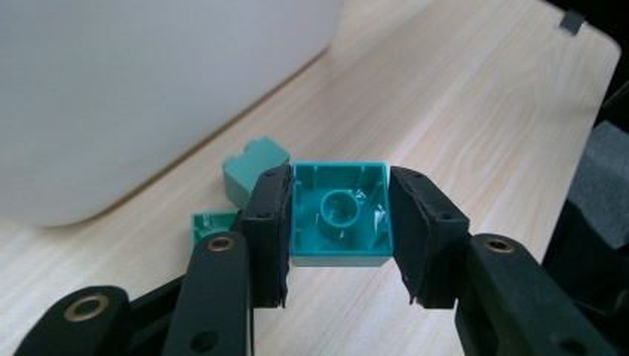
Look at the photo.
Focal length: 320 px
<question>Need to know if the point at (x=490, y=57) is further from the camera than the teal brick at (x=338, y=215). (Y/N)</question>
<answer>Y</answer>
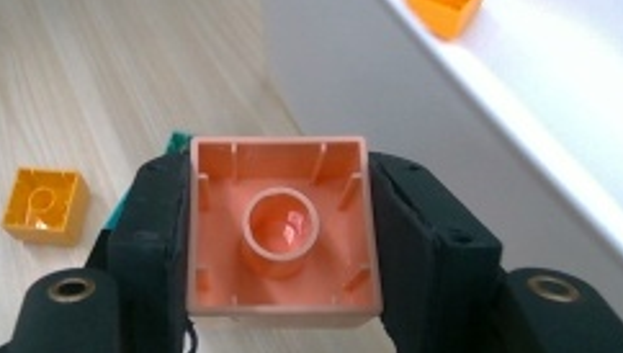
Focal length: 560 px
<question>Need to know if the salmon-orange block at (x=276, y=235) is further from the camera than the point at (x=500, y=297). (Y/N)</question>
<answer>Y</answer>
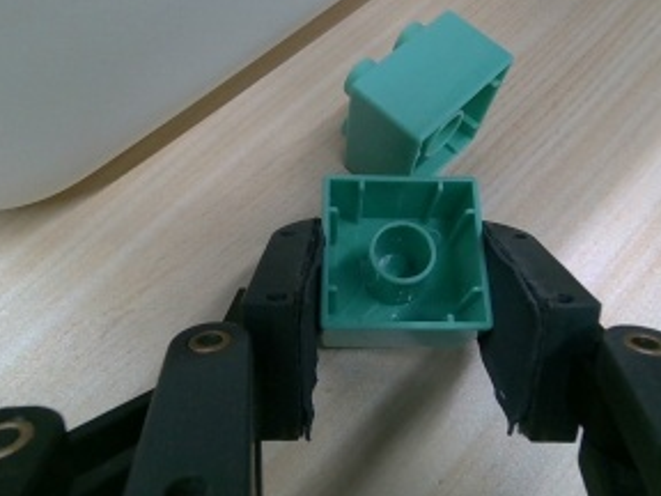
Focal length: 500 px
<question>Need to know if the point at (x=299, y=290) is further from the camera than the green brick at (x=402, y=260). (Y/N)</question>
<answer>N</answer>
